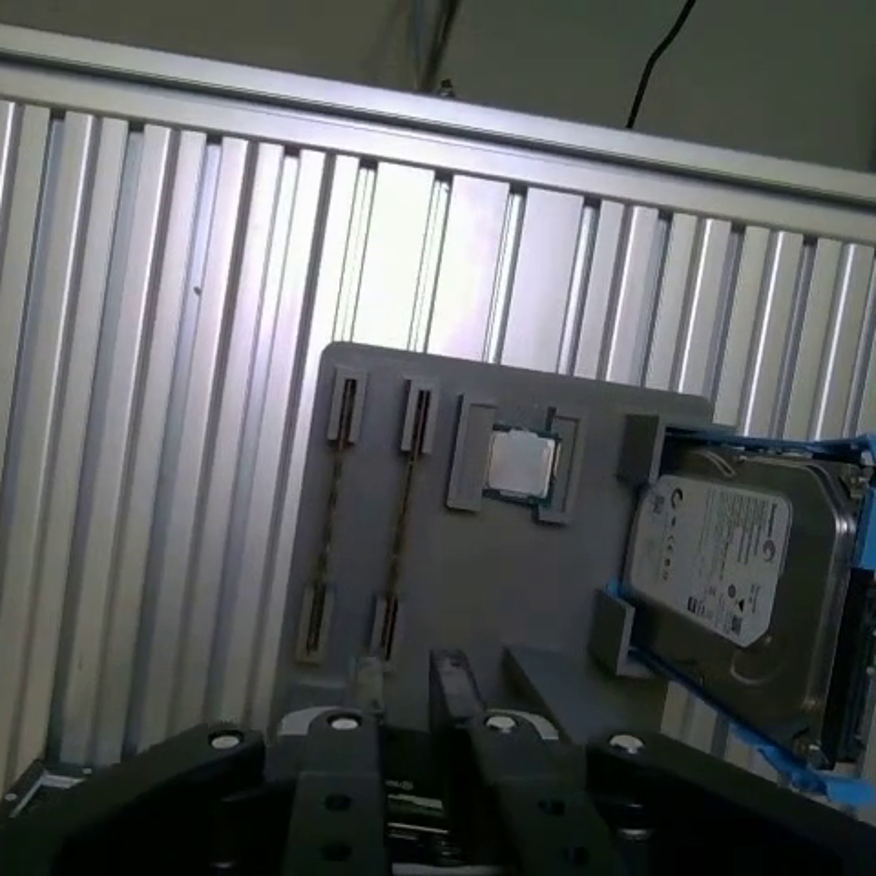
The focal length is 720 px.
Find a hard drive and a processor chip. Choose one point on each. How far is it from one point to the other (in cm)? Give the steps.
Hard drive: at (740, 566), depth ≈ 27.7 cm
Processor chip: at (524, 466), depth ≈ 36.1 cm
Gap in the image plane ≈ 7.4 cm
Depth gap = 36.1 - 27.7 = 8.4 cm
Total distance = sqrt(gap in the image plane^2 + depth gap^2) = sqrt(7.4^2 + 8.4^2) = 11.2 cm
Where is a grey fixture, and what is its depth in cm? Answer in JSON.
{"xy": [521, 577], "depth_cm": 37.3}
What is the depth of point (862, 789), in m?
0.221
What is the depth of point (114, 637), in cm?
37.6
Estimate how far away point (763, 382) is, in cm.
37.9
